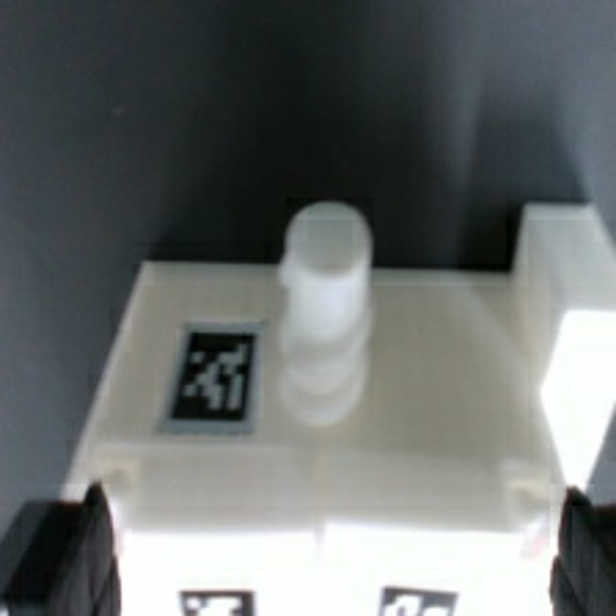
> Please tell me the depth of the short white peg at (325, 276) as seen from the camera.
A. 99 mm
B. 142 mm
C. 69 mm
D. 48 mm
A. 99 mm
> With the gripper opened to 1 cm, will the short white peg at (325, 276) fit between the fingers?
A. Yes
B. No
B. No
